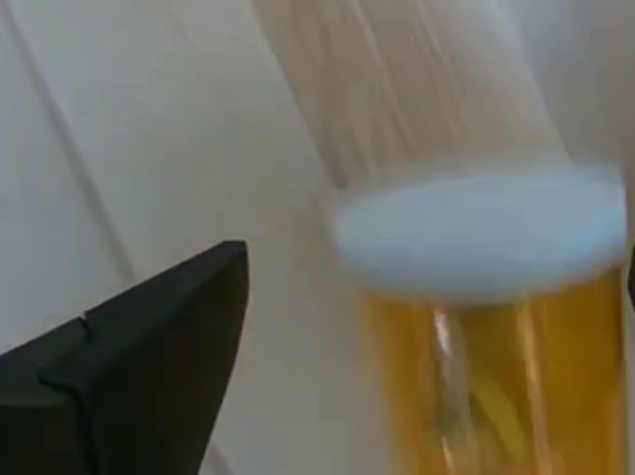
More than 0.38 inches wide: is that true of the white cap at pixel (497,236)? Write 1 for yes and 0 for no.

1

